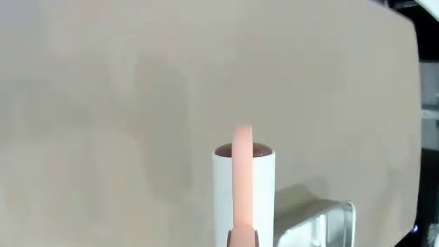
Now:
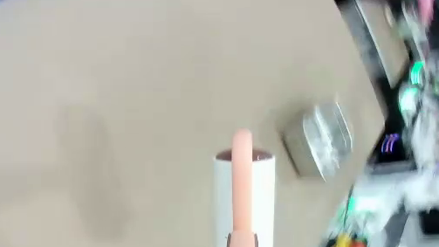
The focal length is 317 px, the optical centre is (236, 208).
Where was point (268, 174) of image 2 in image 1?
moved
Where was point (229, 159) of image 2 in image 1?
moved
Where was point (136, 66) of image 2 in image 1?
[47, 93]
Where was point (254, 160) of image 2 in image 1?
moved
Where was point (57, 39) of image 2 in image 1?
out of view
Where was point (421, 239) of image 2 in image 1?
out of view
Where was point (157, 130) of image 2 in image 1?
[43, 199]
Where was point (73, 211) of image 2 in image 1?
out of view
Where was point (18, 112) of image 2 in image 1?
out of view
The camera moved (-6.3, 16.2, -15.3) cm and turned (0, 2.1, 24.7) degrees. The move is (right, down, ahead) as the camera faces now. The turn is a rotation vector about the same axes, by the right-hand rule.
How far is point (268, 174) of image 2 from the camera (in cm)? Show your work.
Same point in image 1: it moved, so can't triangulate
Depth ≈ 19.9 cm
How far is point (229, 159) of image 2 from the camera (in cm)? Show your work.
Same point in image 1: it moved, so can't triangulate
Depth ≈ 19.7 cm
